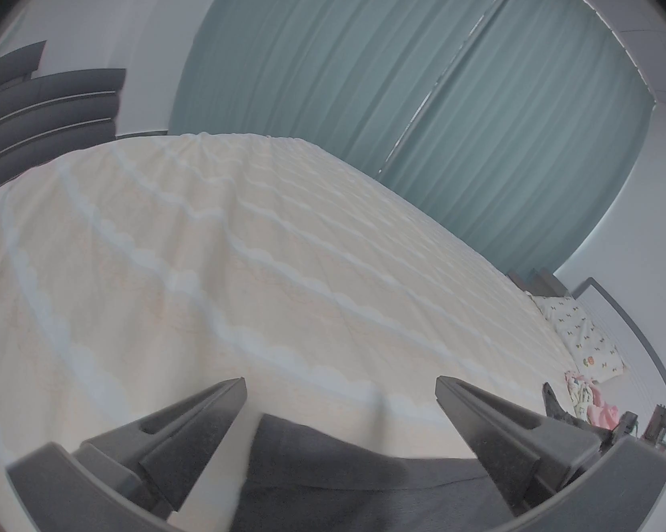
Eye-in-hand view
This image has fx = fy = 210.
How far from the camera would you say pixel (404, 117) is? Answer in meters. 0.995 meters.
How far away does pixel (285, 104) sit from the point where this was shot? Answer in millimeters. 1095 millimeters.
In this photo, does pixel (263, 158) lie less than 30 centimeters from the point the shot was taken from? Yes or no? No.
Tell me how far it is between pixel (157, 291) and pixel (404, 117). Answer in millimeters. 1331 millimeters.
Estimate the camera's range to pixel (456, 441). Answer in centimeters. 11.3 centimeters.
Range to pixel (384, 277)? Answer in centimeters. 24.9 centimeters.
